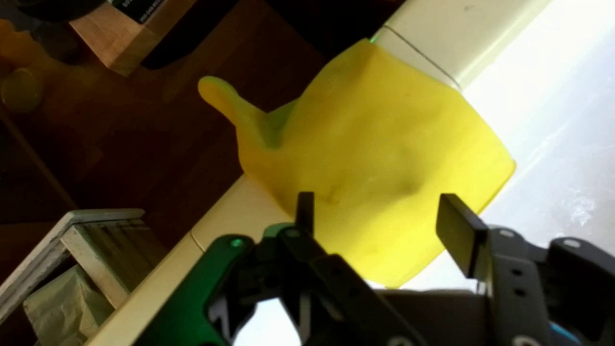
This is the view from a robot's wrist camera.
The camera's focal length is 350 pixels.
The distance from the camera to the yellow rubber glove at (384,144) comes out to 7 inches.
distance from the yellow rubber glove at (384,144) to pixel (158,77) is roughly 48 inches
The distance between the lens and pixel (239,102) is 8 inches.
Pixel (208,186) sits 45 inches from the camera.
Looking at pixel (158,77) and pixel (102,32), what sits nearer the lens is pixel (102,32).
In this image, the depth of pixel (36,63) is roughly 53 inches.
